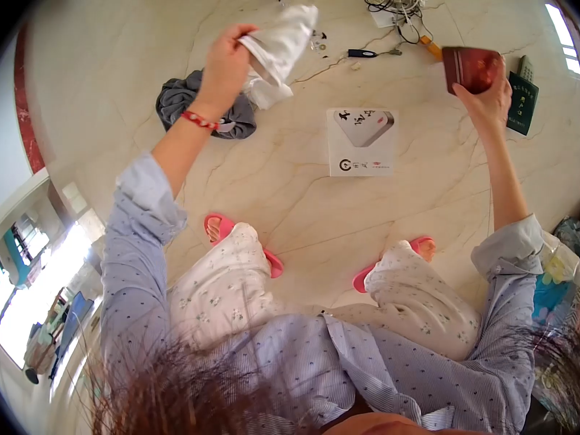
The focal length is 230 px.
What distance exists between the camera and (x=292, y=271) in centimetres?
64.6

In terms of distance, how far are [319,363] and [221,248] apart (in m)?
0.239

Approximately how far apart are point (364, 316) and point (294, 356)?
0.193 metres

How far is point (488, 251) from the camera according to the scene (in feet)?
0.746

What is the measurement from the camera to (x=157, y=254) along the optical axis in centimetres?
23.6

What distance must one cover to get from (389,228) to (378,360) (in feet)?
1.232

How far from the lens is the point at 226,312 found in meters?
0.233

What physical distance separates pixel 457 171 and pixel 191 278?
0.540 meters

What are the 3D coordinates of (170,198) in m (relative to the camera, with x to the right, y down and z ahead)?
(-0.140, -0.024, 0.235)

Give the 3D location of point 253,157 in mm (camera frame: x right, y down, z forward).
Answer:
(-79, -129, 464)

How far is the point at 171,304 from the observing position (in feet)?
0.671

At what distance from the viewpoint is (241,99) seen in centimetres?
37.1

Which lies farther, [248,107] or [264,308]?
[248,107]

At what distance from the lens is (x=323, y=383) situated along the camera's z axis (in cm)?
15.9

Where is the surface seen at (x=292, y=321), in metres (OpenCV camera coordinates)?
(0.002, 0.124, 0.247)

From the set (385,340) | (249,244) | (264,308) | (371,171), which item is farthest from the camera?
(249,244)

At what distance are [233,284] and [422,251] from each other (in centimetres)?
44.6

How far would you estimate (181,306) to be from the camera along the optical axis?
0.208 meters

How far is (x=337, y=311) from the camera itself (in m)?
0.439

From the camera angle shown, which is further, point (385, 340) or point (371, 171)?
point (371, 171)

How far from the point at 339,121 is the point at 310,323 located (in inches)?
12.13

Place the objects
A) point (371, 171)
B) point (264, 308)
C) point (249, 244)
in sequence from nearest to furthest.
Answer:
point (264, 308) < point (371, 171) < point (249, 244)
